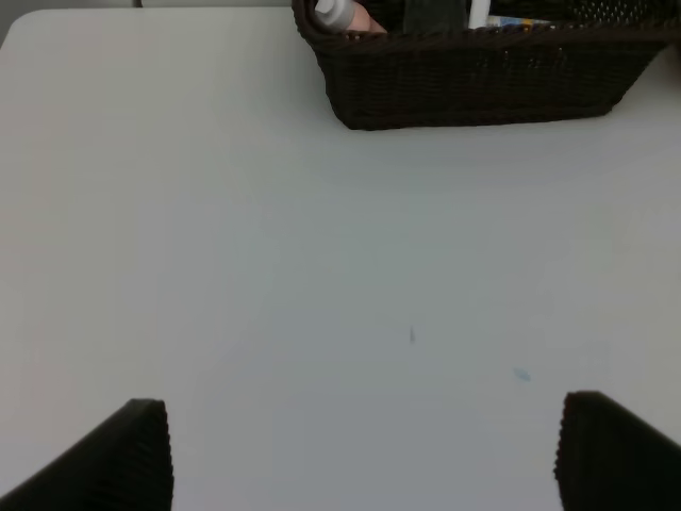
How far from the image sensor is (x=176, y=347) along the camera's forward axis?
0.418 meters

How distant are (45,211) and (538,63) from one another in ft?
1.220

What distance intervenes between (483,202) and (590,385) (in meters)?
0.157

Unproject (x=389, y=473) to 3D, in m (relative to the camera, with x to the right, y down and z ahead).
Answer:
(0.025, 0.122, 0.371)

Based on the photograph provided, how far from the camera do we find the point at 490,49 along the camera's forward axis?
42.4cm

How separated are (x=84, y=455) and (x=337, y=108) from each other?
1.418ft

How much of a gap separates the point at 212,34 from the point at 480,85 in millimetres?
285

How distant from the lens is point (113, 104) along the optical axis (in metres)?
0.559

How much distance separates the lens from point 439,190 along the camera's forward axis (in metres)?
0.501

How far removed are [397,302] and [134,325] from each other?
175 mm

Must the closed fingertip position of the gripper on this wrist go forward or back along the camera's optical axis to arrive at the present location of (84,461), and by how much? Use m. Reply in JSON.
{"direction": "back", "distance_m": 0.029}

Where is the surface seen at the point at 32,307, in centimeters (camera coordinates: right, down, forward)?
(-20.9, 3.2, 43.4)

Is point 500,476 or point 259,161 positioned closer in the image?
point 500,476

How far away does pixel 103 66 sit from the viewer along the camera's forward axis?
0.589 m

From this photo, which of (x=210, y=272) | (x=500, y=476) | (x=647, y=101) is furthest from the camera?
(x=647, y=101)

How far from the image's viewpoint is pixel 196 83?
57.7 centimetres

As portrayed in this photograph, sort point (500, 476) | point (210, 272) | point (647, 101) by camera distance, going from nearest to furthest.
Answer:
point (500, 476) → point (210, 272) → point (647, 101)

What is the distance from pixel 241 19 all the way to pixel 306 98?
0.439 ft

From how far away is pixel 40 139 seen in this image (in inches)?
20.91

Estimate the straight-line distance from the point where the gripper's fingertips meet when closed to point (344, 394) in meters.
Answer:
0.282

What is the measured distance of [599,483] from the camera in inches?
4.16

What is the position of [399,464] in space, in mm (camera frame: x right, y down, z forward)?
(31, 118, 374)

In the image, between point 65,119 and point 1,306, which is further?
point 65,119

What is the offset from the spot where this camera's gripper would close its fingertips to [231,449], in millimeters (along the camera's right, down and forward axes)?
(-70, 81, 254)

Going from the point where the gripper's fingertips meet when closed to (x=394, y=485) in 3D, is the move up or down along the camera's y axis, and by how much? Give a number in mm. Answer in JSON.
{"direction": "down", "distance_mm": 98}

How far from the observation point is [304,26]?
0.404 m

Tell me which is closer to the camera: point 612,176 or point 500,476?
point 500,476
